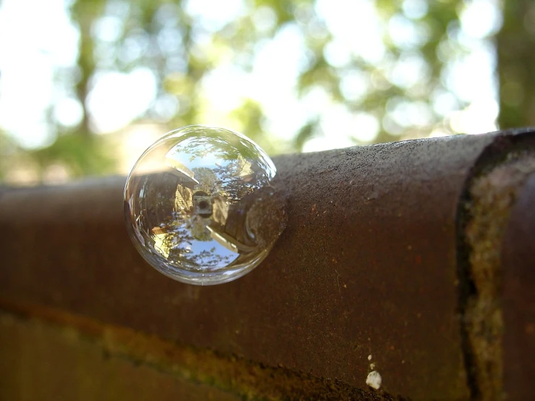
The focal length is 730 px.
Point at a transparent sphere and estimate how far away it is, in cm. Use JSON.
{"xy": [204, 205], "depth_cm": 16.6}
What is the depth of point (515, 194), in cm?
13.3
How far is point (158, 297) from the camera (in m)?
0.202
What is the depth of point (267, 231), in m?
0.167
